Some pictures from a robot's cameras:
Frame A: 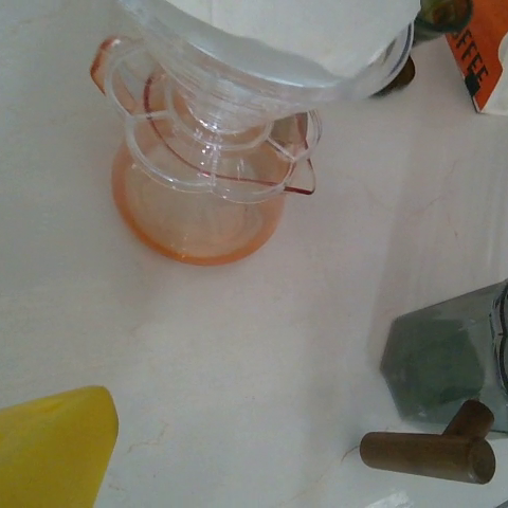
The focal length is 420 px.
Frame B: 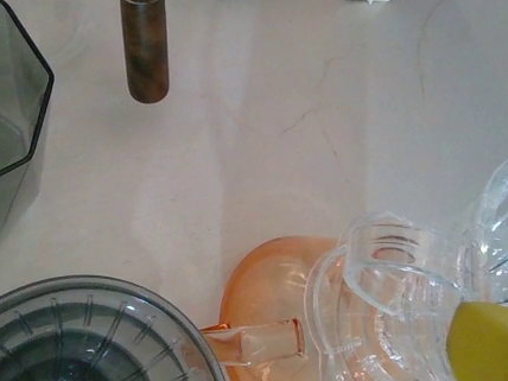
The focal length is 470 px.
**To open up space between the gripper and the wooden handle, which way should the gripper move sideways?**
right

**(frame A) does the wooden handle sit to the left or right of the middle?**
right

